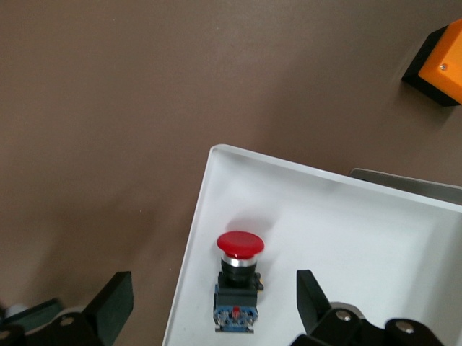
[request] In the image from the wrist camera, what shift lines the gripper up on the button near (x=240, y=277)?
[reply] right 1.7 cm and down 3.0 cm
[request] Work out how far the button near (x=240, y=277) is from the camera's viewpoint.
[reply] 22.4 cm
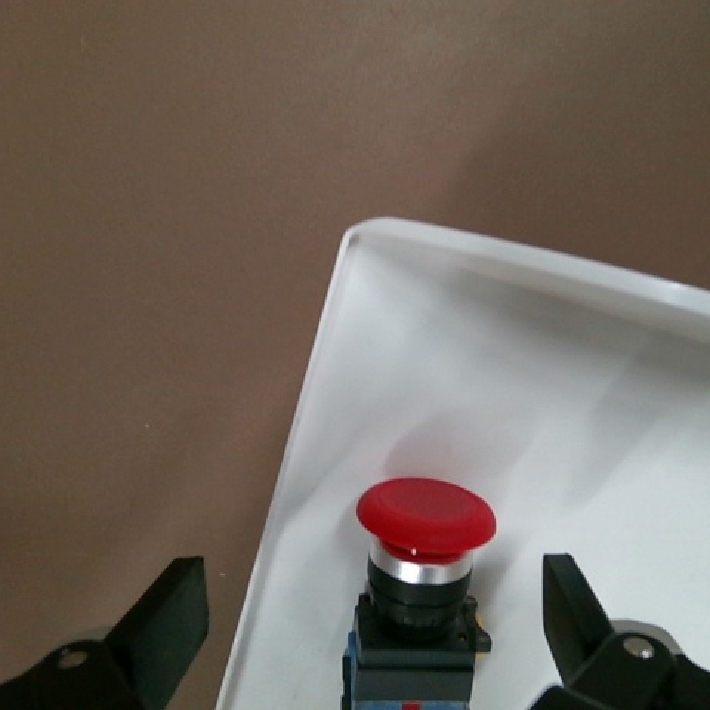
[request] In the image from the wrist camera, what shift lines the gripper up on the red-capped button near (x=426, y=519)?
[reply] right 1.5 cm and up 1.4 cm
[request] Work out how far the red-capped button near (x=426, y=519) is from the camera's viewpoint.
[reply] 16.2 cm
